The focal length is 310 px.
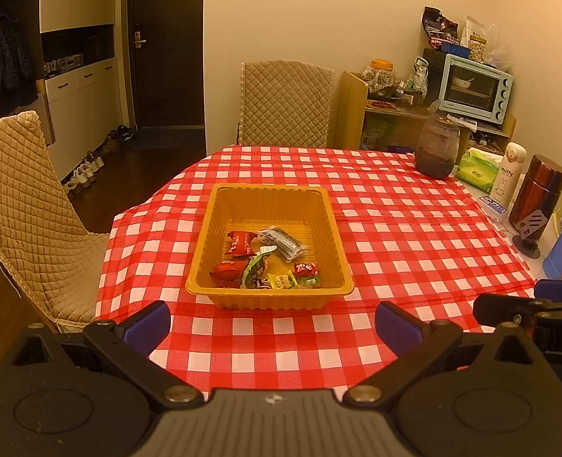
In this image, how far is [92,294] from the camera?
831 millimetres

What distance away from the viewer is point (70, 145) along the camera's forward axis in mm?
2045

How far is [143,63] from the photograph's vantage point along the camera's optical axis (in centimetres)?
277.7

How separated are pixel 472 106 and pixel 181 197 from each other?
1480mm

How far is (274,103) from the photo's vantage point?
137.5 cm

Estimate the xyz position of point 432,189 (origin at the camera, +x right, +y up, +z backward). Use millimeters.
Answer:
(408, 105, -773)

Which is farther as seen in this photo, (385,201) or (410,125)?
(410,125)

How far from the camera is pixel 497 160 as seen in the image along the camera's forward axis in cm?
76.8

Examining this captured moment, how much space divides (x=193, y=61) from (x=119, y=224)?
2816mm

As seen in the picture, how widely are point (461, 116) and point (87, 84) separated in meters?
2.796

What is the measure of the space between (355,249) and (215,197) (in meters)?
0.268

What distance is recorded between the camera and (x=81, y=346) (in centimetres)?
7.8

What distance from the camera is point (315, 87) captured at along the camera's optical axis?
4.454 feet

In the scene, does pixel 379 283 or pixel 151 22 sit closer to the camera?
pixel 379 283

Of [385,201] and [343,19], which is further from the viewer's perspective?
[343,19]

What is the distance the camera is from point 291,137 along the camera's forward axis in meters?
1.464

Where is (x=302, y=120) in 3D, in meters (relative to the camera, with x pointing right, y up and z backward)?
(0.102, 0.512, -1.429)

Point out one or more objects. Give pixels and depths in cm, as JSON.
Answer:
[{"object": "checked table", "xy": [408, 247], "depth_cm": 56.9}, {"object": "snacks", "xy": [253, 267], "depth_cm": 46.1}, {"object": "ribbed orange tray", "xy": [202, 251], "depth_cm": 43.5}]
